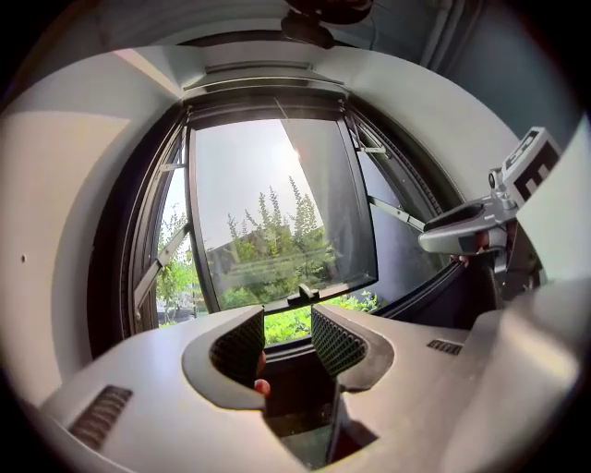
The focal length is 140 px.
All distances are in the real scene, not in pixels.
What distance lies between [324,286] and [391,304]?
389 millimetres

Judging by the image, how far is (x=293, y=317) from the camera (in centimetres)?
61.7

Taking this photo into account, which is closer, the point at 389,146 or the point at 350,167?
the point at 389,146

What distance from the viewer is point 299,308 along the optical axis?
0.471 metres

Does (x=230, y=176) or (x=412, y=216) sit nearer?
(x=412, y=216)

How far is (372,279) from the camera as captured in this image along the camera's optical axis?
0.534 m

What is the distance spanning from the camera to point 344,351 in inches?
2.52

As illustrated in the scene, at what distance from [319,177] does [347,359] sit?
568 mm

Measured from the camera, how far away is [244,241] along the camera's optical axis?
0.476 m

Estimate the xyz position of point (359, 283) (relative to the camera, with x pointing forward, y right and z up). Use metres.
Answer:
(0.531, 0.269, -0.193)

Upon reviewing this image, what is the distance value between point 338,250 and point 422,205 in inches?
13.37

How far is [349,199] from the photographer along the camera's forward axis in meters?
0.563

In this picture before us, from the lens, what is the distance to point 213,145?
442 mm

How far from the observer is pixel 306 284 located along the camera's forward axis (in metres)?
0.525

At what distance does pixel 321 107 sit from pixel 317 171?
309 mm

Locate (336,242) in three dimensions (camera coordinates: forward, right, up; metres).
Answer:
(0.552, 0.171, -0.024)

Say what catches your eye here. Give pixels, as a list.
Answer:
- open window pane (277,213)
